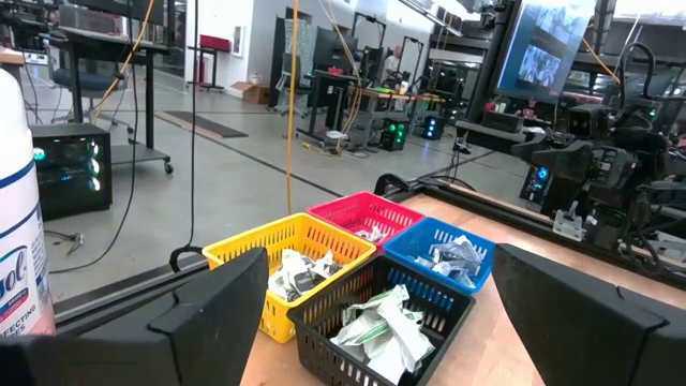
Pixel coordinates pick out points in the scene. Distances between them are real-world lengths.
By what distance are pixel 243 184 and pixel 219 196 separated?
335 mm

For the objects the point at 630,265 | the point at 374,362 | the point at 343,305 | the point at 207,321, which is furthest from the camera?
the point at 630,265

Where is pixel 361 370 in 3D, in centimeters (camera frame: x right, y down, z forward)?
(1.1, 11.9, 23.6)

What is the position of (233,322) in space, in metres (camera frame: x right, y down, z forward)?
(-0.027, 0.030, 0.082)

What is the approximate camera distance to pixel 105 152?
6.594 feet

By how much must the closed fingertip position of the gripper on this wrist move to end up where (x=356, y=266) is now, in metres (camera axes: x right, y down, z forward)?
(0.001, 0.053, 0.247)

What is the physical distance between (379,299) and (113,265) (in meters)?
1.767

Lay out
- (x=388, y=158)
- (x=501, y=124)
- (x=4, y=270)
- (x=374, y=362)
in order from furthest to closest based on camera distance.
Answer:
(x=388, y=158) → (x=501, y=124) → (x=374, y=362) → (x=4, y=270)

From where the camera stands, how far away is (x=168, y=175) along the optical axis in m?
2.762

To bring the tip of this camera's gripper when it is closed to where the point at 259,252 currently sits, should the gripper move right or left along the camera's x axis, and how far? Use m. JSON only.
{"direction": "left", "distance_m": 0.035}

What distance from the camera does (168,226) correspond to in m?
2.064

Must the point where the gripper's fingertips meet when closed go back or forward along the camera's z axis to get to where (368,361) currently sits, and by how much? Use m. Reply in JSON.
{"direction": "forward", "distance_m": 0.173}

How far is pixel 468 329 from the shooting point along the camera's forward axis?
1.258ft

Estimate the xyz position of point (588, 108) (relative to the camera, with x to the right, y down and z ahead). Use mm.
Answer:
(383, -138, 540)

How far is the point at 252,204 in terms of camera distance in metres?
2.537

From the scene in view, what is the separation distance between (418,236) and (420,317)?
0.514 feet

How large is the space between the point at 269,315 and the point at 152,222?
2084 millimetres

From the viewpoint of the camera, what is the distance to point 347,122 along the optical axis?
4.553m

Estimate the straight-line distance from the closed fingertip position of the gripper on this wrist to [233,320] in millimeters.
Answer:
47

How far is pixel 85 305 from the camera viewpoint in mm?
288

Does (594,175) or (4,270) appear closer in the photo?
(4,270)

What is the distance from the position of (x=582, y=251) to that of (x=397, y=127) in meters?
4.355

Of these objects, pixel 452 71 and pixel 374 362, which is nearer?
pixel 374 362

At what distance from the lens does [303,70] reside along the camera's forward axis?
15.732ft

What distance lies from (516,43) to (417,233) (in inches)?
34.34

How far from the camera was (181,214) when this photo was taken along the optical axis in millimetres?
2225

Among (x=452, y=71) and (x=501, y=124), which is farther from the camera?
(x=452, y=71)
